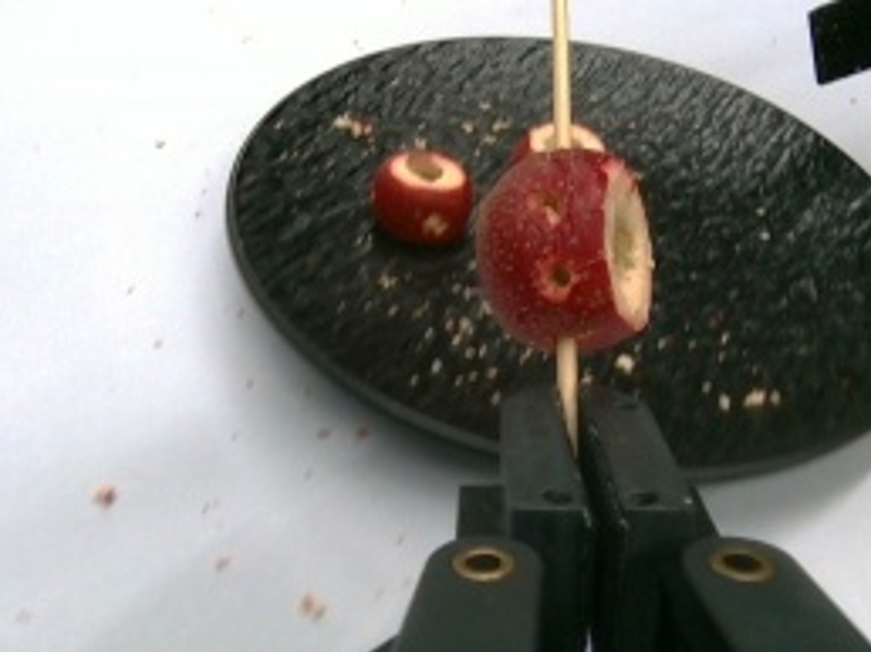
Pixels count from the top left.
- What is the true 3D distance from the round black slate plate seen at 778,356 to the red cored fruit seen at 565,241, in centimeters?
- Straight line: 13.4 cm.
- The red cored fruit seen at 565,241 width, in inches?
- Approximately 0.8 in.
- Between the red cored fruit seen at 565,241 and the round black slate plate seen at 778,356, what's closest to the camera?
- The red cored fruit, by the look of it.
